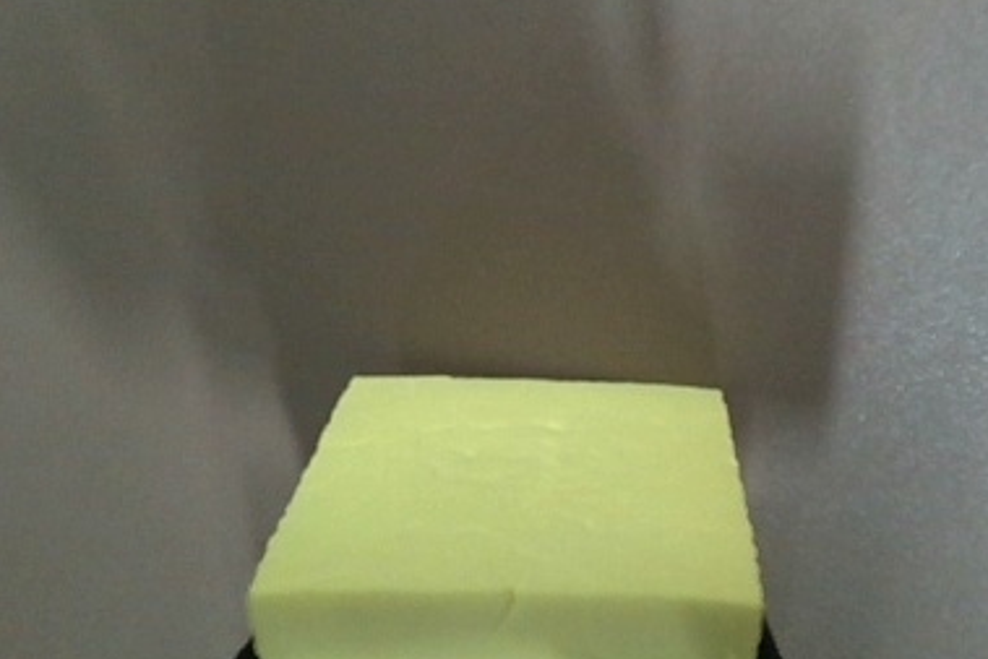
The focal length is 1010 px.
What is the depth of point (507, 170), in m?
0.161
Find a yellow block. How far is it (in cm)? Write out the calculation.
Position in the image: (509, 584)
Edges: (254, 630), (759, 630)
Span in pixels = 759 − 254 = 505 px
True span ≈ 5.9 cm
Distance from the camera = focal length × true span / span in pixels = 1010 × 5.9 / 505 = 11.8 cm
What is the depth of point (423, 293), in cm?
16.9
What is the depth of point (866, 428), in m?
0.166
